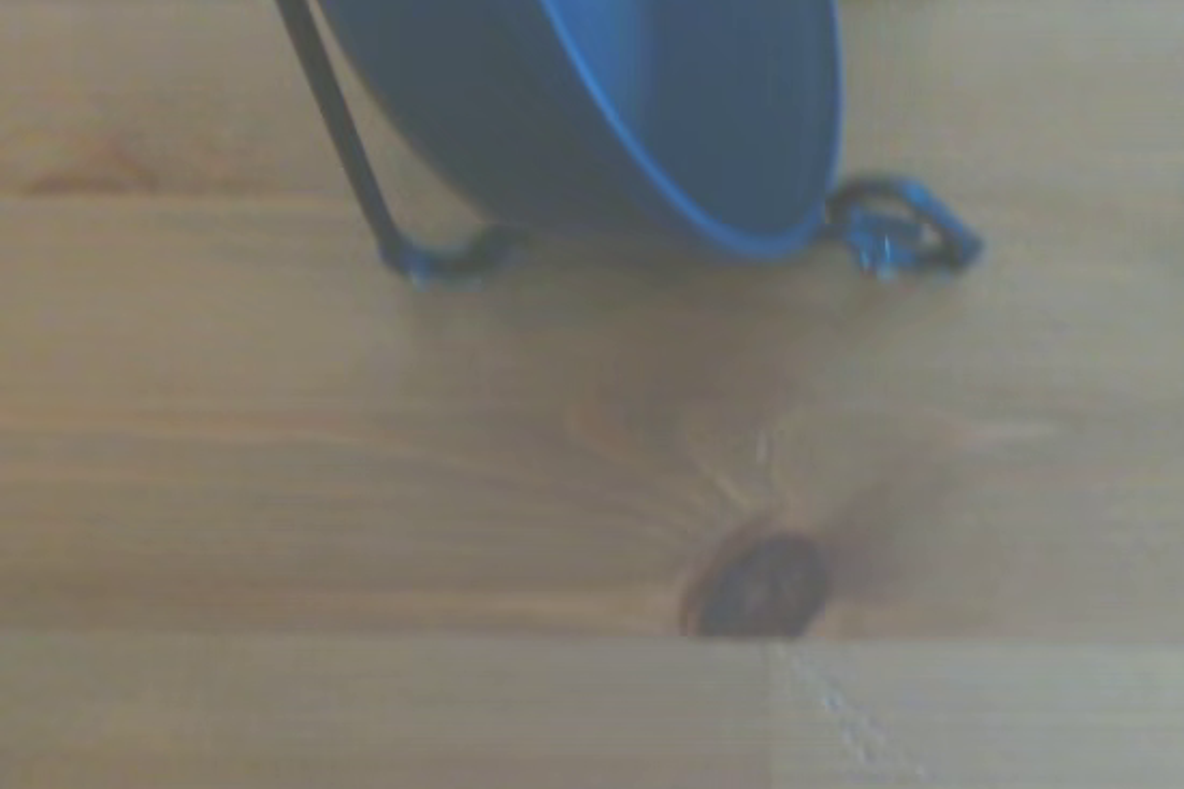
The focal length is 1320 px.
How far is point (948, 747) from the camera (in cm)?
25.0
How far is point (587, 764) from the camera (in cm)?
25.2
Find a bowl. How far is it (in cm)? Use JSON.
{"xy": [626, 78], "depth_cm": 28.1}
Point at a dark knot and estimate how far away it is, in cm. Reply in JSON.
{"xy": [757, 587], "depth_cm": 26.0}
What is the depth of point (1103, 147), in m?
0.28
